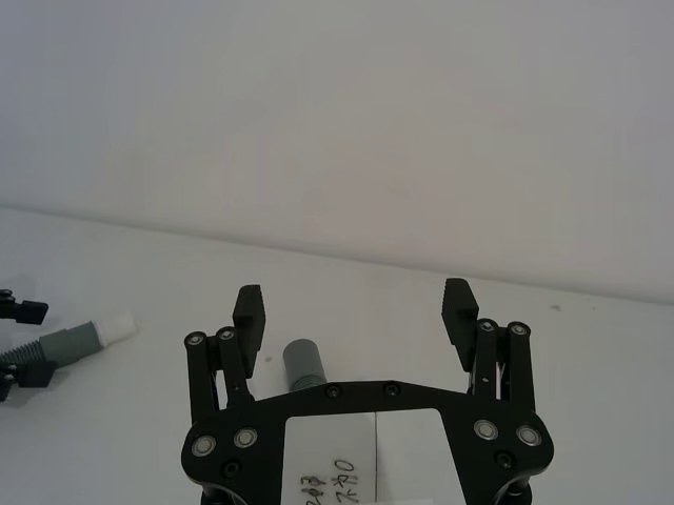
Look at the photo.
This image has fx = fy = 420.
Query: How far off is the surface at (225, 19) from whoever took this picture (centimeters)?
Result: about 40.0 cm
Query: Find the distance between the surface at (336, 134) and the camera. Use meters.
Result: about 0.430 m
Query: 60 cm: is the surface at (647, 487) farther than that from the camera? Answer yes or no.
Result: no
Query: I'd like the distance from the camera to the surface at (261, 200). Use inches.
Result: about 19.2 in
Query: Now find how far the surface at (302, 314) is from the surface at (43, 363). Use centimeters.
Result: about 20.9 cm
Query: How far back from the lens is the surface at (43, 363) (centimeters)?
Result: about 30.6 cm
